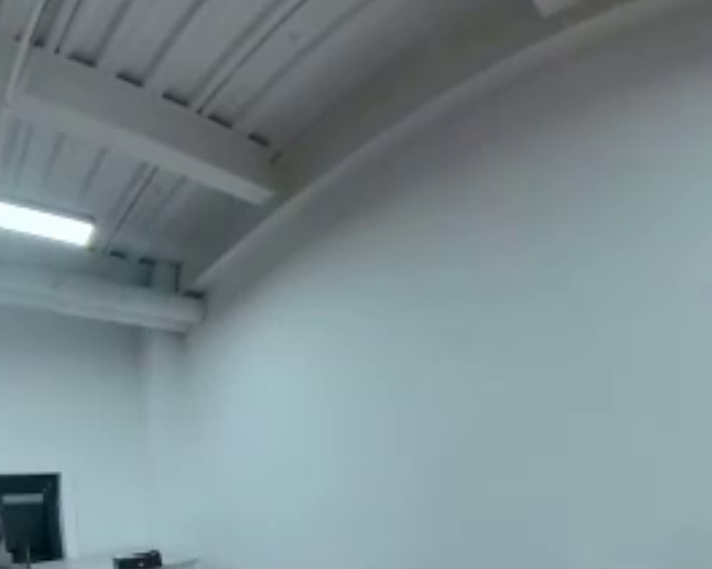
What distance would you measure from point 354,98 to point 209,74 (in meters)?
0.561

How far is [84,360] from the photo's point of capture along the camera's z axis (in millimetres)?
2437

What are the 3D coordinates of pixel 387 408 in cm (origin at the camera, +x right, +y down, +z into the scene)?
(9.2, 38.8, 125.4)

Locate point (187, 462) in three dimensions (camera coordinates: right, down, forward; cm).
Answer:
(-104.4, 100.0, 225.7)

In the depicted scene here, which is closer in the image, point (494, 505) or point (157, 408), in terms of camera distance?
point (494, 505)

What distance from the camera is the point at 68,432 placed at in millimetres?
2194

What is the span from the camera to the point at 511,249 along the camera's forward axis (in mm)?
1051

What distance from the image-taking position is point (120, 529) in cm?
211.2

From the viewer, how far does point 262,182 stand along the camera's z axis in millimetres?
1852

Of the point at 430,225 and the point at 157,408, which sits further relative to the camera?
the point at 157,408

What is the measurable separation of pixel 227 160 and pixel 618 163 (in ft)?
4.759

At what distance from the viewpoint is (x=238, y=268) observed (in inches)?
85.59

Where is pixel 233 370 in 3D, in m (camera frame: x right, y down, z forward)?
(-0.616, 0.405, 2.010)

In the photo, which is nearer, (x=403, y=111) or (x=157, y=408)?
(x=403, y=111)

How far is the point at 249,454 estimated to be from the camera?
1.782 meters

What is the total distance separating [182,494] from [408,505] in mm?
1721

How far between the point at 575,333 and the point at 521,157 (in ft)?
1.691

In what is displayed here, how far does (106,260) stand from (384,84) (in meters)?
2.074

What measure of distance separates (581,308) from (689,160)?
428mm

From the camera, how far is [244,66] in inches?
61.63

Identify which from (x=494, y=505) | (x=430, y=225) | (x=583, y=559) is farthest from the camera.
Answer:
(x=430, y=225)

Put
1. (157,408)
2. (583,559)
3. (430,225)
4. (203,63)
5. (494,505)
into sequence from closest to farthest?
(583,559) < (494,505) < (430,225) < (203,63) < (157,408)

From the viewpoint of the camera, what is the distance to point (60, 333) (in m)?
2.402
